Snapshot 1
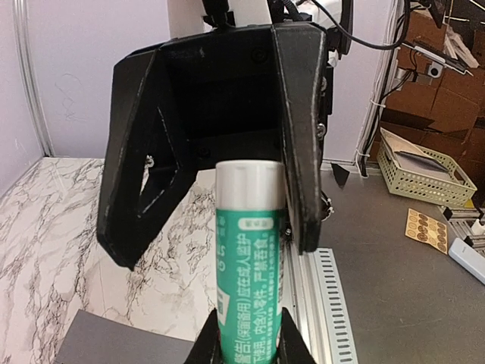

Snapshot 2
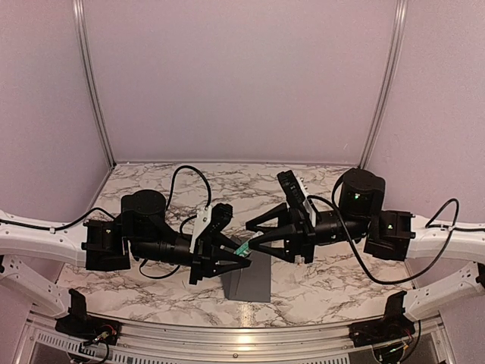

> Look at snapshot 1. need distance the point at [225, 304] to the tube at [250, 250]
0.017 m
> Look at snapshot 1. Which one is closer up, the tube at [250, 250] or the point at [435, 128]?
the tube at [250, 250]
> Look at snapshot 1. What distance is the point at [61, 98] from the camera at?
0.606 m
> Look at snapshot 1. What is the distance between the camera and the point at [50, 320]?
0.277 m
